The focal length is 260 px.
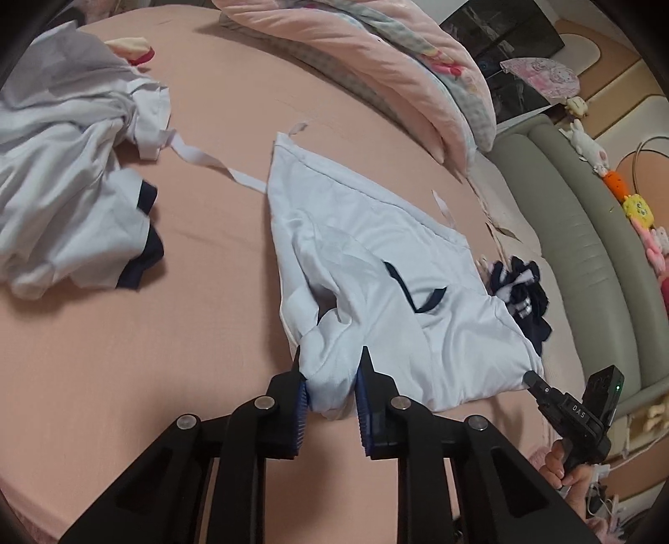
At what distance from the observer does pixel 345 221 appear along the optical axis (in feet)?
0.894

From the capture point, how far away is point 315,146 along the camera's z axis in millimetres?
324

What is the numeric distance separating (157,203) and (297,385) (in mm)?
185

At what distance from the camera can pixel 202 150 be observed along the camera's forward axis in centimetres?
21.7

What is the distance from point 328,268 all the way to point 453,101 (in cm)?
69.6

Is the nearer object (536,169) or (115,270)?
(115,270)

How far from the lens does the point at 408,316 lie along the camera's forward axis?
7.26 inches

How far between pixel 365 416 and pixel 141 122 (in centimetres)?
25.2

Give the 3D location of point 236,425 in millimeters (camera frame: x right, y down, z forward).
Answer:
(-28, 41, 65)

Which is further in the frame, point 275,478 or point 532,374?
point 532,374

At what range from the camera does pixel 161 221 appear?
167mm

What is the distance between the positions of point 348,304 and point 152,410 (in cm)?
13.8

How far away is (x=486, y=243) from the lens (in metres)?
0.576

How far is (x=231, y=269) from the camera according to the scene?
18.6 cm

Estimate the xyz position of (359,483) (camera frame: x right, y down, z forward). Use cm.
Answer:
(2.4, 15.9, 16.2)

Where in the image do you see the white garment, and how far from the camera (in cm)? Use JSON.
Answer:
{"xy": [376, 293], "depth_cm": 17.5}

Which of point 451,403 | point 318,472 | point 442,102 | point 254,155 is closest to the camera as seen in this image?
point 318,472

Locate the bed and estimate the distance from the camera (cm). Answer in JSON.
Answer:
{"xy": [167, 335], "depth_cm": 14.1}

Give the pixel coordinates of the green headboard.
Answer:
(586, 251)

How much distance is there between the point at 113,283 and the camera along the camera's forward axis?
4.87 inches
